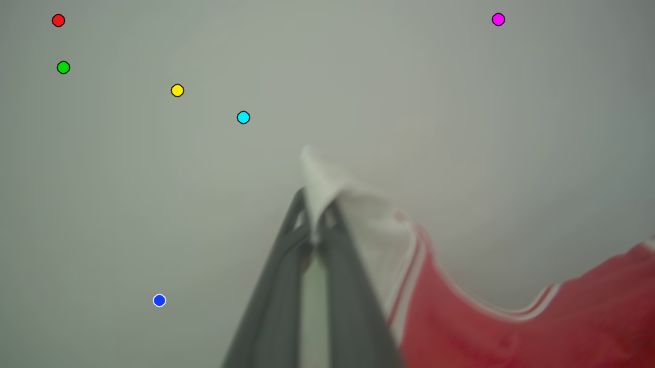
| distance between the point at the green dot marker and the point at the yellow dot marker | 11.4 cm. |
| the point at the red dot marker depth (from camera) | 23.0 cm. |
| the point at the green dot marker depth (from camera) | 24.1 cm. |
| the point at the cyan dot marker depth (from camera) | 29.1 cm. |
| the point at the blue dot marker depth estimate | 32.7 cm. |
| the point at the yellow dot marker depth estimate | 26.8 cm. |
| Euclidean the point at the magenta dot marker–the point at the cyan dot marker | 34.0 cm. |
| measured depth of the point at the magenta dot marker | 30.2 cm. |
